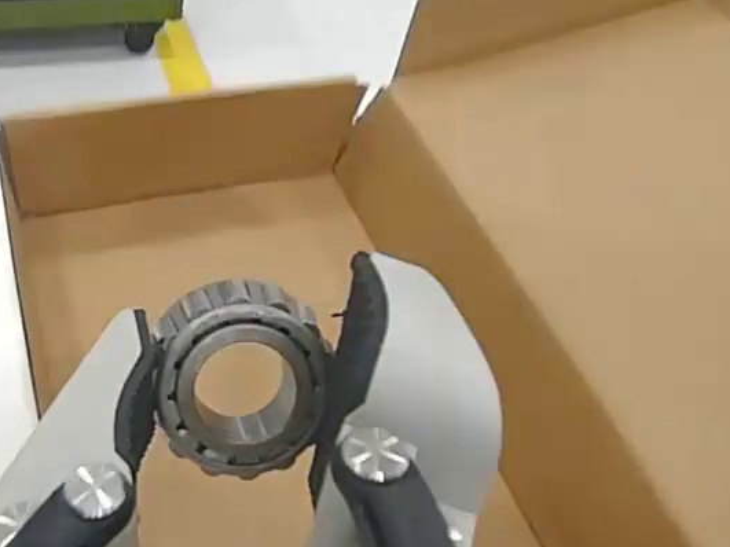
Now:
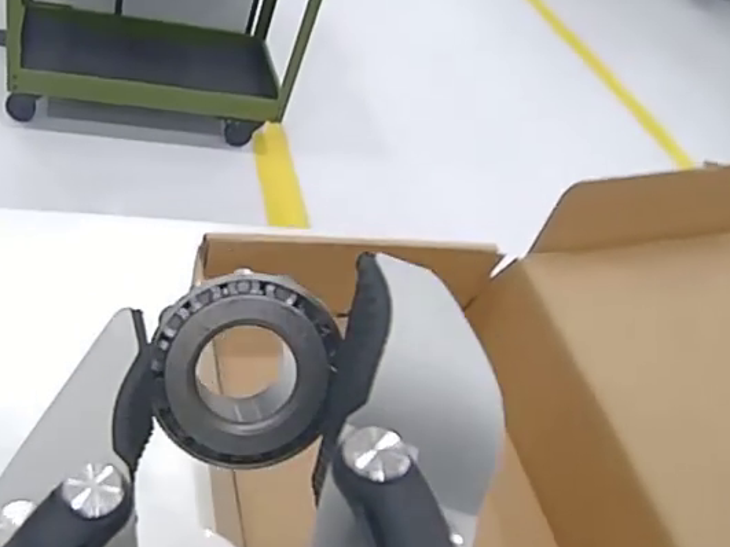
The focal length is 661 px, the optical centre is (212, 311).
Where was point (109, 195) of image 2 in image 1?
hidden
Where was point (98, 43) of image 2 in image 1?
out of view
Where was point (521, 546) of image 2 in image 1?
hidden
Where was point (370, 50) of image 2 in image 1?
out of view
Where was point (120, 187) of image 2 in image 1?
hidden
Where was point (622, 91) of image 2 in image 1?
out of view
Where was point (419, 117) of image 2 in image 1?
out of view
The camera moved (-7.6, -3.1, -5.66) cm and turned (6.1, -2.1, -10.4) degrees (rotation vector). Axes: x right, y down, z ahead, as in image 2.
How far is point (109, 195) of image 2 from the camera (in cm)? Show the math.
Match in image 1: hidden, so can't triangulate
Estimated depth: about 142.4 cm
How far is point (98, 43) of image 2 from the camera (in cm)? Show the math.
Match in image 1: out of view, so can't triangulate
Estimated depth: about 155.3 cm
